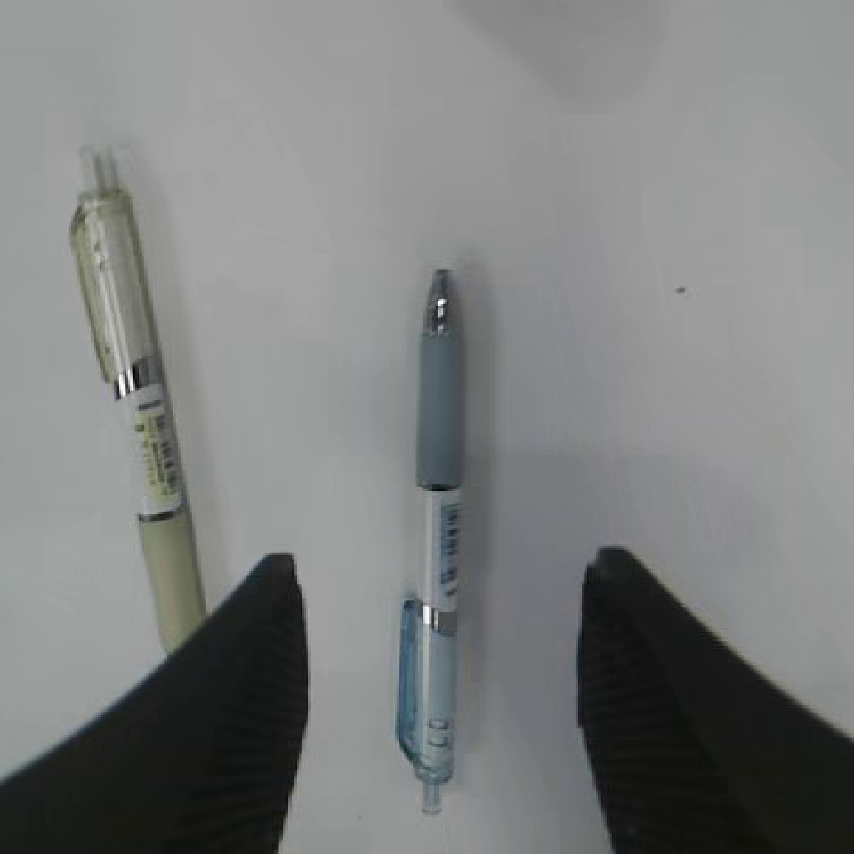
- nearer to end effector the yellow pen @ (x=137, y=447) vs the blue pen @ (x=438, y=536): the blue pen
